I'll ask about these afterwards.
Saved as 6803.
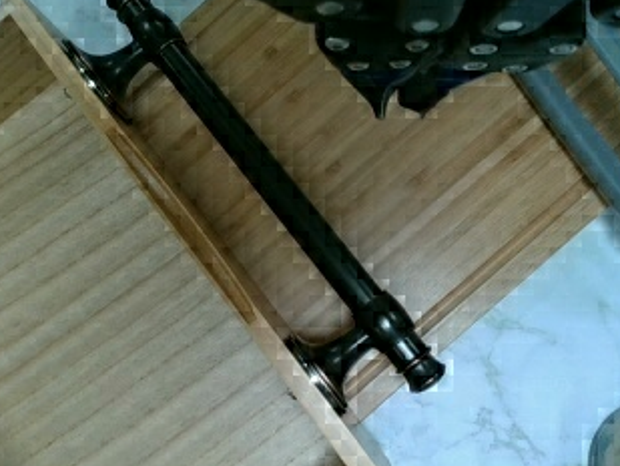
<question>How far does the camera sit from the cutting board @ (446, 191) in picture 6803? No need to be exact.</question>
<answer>423 mm</answer>
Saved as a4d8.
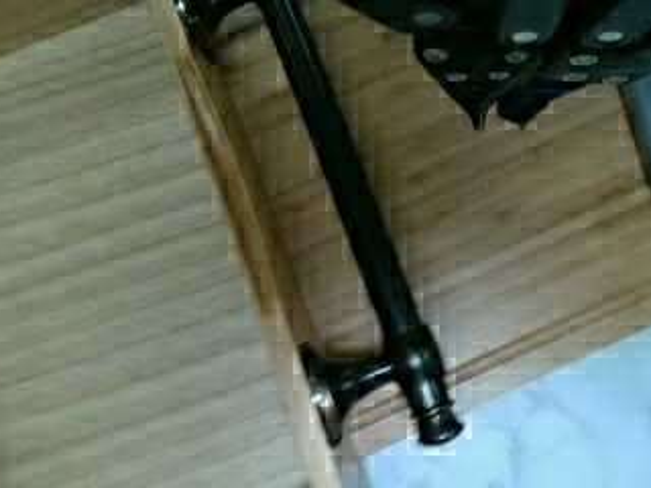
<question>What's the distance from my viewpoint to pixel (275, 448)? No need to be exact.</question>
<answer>378 mm</answer>
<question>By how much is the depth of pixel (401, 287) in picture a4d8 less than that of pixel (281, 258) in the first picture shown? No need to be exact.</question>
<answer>101 mm</answer>
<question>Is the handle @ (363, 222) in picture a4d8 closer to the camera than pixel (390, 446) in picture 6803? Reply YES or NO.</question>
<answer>YES</answer>
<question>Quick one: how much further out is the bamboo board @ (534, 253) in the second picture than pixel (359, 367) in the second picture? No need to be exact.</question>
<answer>52 mm</answer>
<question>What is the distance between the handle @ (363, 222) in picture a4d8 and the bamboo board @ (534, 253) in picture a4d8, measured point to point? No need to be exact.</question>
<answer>115 mm</answer>
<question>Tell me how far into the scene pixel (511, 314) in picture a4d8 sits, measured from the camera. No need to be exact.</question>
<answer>369 mm</answer>
